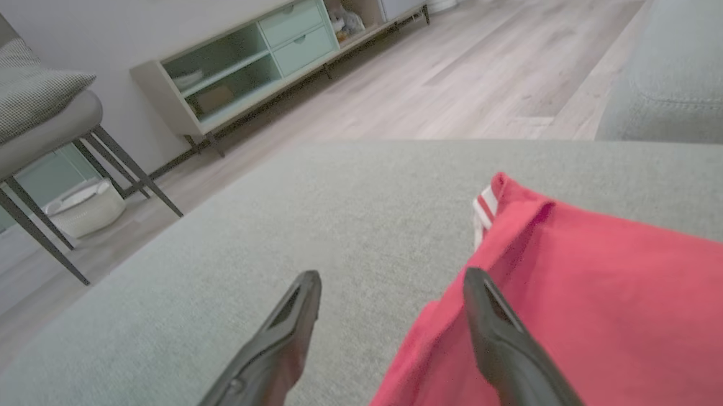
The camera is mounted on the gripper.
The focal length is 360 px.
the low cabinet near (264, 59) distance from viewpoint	205 cm
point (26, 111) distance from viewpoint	115 cm
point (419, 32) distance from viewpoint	273 cm
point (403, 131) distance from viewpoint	137 cm
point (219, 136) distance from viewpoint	231 cm
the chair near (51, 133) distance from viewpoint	123 cm
